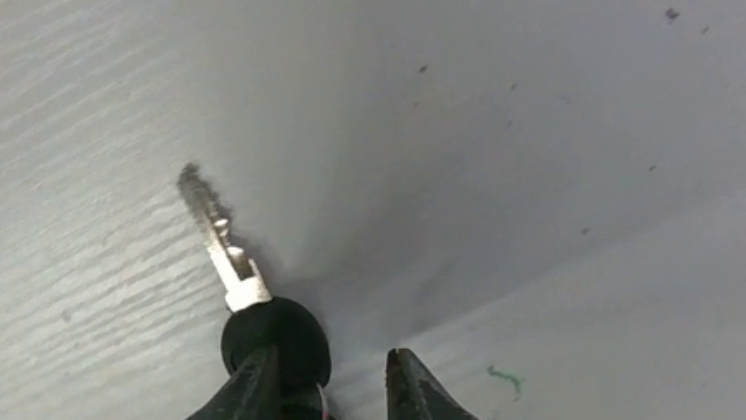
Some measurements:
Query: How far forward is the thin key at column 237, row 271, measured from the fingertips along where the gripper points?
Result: 1.5 centimetres
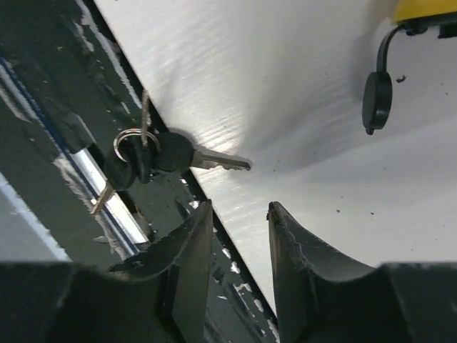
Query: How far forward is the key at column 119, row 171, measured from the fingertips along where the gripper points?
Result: 3.0 centimetres
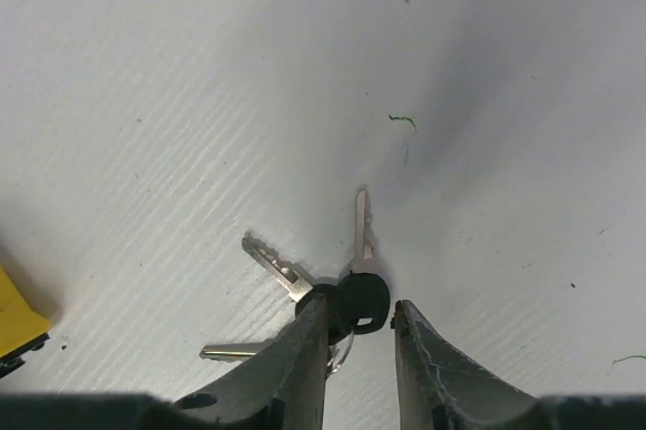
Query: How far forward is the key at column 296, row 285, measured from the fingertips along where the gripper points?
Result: 2.8 centimetres
